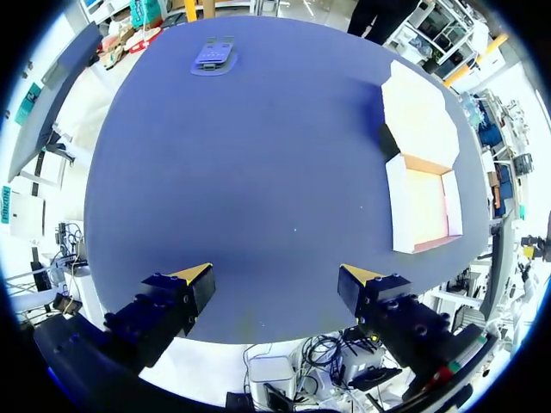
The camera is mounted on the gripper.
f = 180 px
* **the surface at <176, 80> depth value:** 9.1 inches
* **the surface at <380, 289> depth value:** 2.4 inches
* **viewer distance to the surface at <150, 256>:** 7.4 inches
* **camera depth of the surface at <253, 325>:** 7.7 inches
